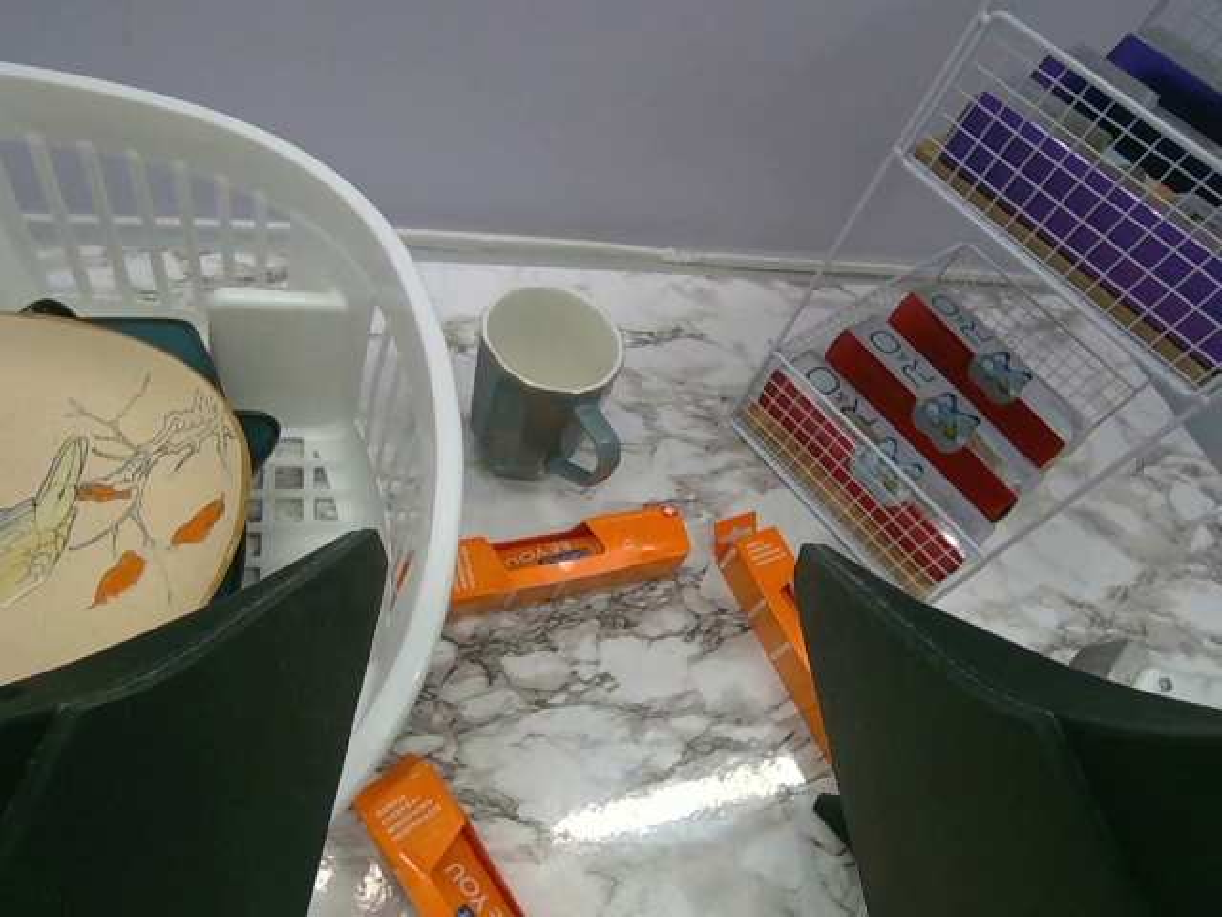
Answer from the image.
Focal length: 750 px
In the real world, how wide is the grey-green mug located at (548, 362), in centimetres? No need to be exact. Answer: 8 cm
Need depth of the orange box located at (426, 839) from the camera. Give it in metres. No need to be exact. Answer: 0.34 m
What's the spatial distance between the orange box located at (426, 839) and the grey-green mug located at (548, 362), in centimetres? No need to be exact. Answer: 26 cm
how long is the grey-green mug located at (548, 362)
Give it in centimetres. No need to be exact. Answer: 12 cm
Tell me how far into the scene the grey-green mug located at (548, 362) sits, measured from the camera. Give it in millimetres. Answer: 442 mm
